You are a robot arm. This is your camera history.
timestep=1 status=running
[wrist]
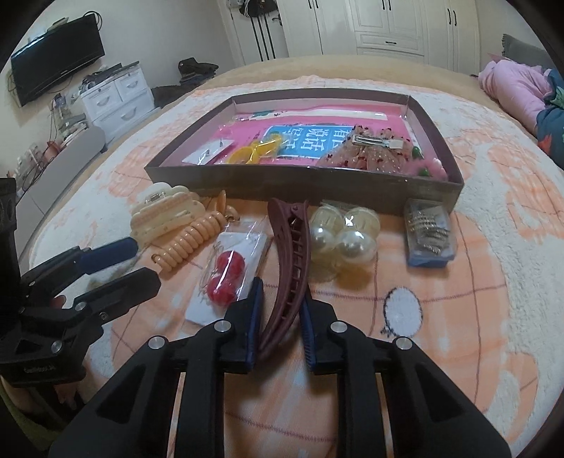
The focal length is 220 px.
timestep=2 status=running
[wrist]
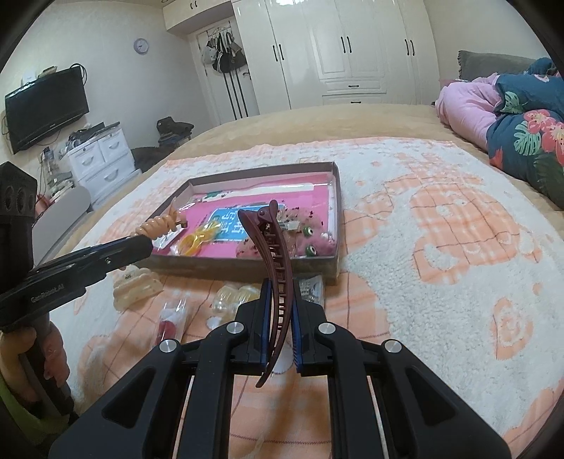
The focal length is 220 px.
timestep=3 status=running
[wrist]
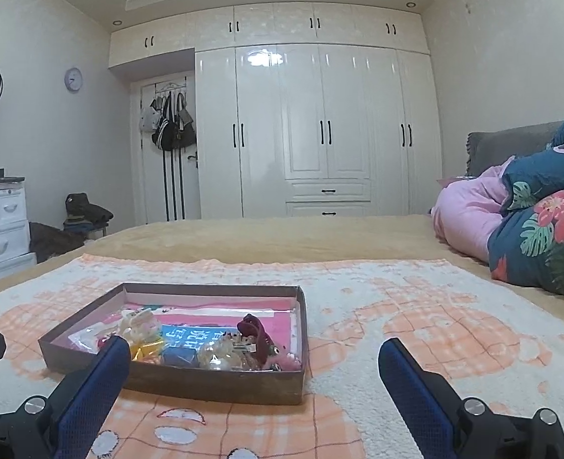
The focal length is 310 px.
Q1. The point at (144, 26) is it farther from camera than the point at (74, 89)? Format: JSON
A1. {"answer": true}

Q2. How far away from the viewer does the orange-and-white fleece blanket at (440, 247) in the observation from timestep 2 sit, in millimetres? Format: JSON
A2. {"answer_mm": 196}

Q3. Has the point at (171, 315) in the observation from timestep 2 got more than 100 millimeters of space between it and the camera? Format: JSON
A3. {"answer": true}

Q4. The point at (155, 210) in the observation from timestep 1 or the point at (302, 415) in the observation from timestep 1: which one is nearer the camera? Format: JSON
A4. {"answer": "point at (302, 415) in the observation from timestep 1"}

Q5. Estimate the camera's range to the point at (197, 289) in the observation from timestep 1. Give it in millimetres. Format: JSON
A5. {"answer_mm": 132}

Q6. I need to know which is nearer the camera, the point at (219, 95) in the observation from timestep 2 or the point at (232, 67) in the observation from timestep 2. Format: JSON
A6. {"answer": "point at (232, 67) in the observation from timestep 2"}

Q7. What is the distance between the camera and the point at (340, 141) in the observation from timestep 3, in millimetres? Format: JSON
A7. {"answer_mm": 2722}

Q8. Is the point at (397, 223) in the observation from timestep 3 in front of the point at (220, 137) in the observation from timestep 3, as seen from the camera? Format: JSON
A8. {"answer": true}

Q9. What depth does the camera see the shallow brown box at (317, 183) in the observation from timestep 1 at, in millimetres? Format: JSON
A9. {"answer_mm": 151}

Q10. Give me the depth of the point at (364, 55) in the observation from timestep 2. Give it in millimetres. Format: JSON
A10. {"answer_mm": 1703}

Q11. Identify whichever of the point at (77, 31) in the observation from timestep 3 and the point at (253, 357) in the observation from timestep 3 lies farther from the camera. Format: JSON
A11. {"answer": "point at (77, 31) in the observation from timestep 3"}

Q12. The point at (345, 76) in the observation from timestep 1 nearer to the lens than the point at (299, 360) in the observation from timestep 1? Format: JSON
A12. {"answer": false}

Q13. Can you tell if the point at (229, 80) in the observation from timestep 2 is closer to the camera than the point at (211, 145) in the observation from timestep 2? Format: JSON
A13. {"answer": false}

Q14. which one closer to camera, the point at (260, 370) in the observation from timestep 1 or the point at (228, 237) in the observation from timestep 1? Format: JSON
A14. {"answer": "point at (260, 370) in the observation from timestep 1"}

